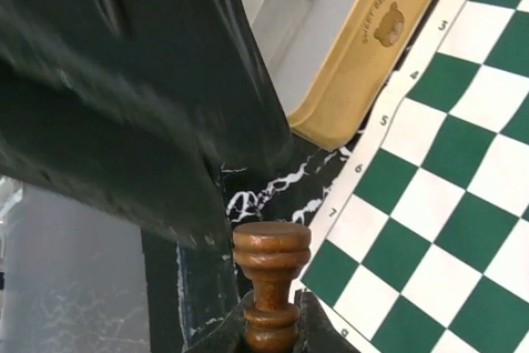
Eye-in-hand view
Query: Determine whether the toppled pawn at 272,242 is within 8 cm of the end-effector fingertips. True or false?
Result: True
